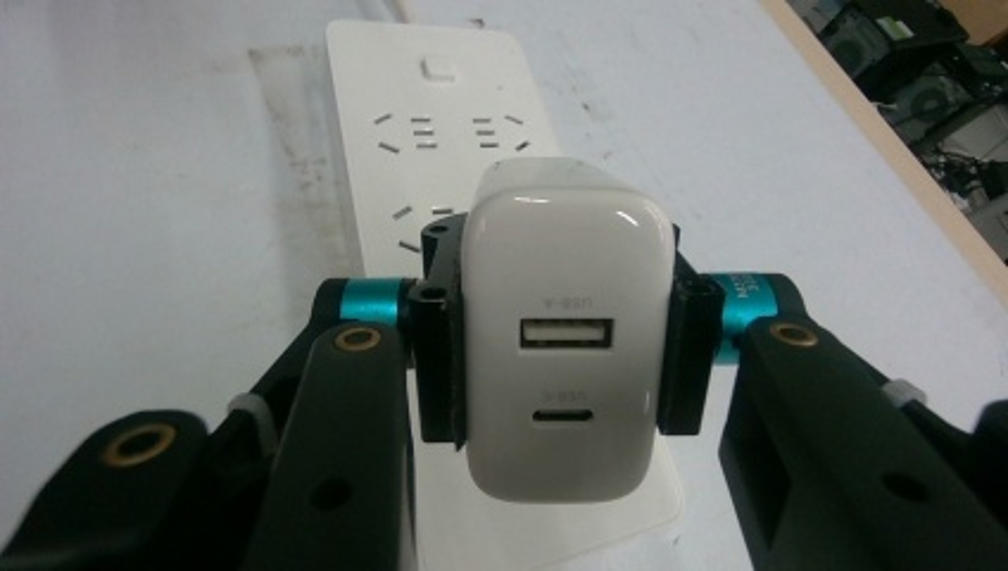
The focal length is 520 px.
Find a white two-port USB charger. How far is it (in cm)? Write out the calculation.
Location: (562, 346)
Endpoints: (467, 330), (664, 330)
Span in pixels = 664 - 467 = 197 px
True span ≈ 3.2 cm
Distance = focal length × true span / span in pixels = 520 × 3.2 / 197 = 8.4 cm
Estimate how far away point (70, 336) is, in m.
0.16
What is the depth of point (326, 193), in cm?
20.6
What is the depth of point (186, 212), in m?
0.19
